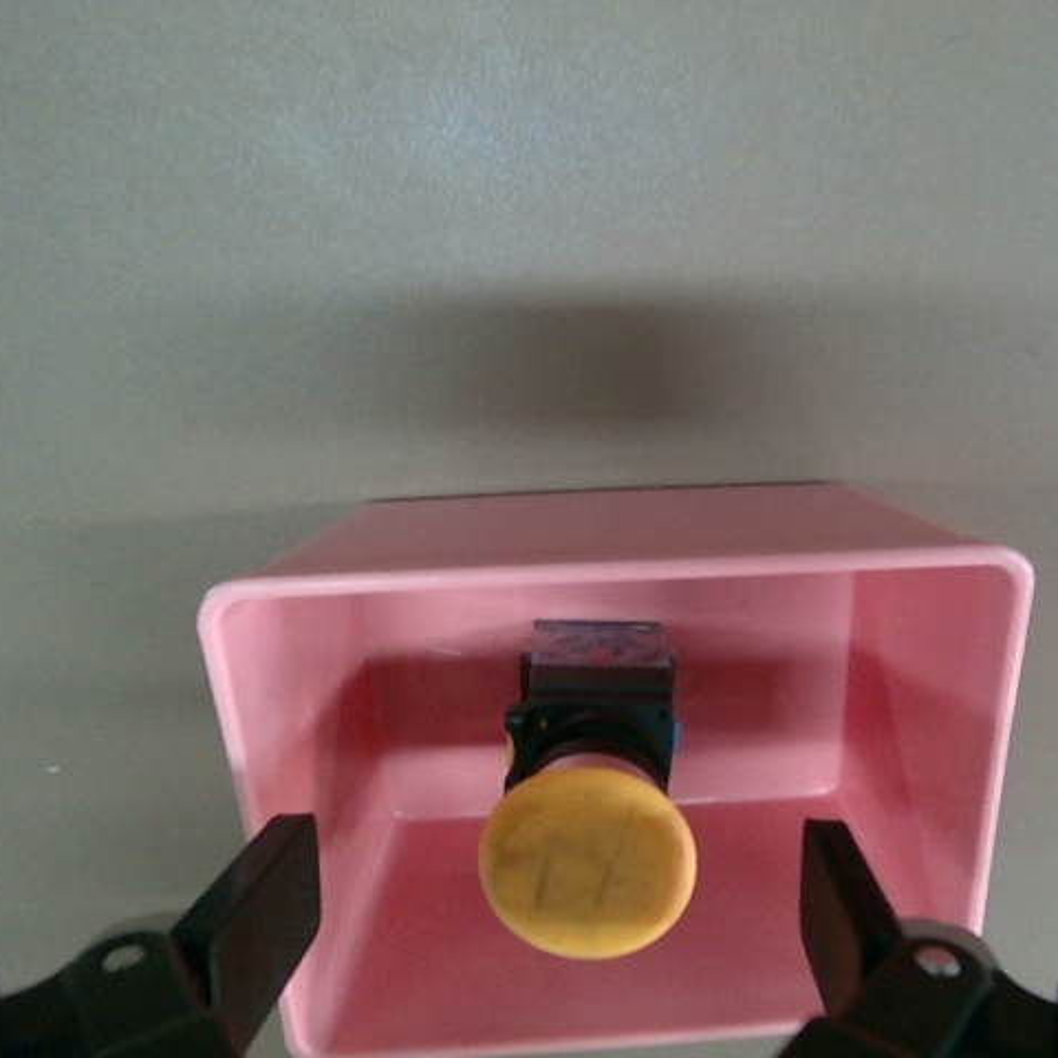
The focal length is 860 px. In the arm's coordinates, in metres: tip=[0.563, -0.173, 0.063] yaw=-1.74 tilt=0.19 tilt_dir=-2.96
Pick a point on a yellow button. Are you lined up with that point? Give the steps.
Yellow button: pixel (587, 867)
Where the gripper would land: (568, 842)
Error right in the image: about 0.004 m
Error up in the image: about 0.007 m (as if seen from straight overhead; perspective puts the point's pixel below the landing spot)
Image right, in the arm's axes = (cos(yaw), sin(yaw)) = (cos(-1.74), sin(-1.74)) = (-0.168, -0.986)
Image up, in the arm's axes = (-sin(yaw), cos(yaw)) = (0.986, -0.168)
Move = error right * image right + error up * image up = 0.004 * (-0.168, -0.986) + 0.007 * (0.986, -0.168) = (0.006, -0.005) m
Target = tip + move = (0.563, -0.173) + (0.006, -0.005) = (0.569, -0.178) m
Distance to move = sqrt(0.006^2 + (-0.005)^2) = 0.008 m
Lined up (within 0.02 m)? 0.008 < 0.02, so yes
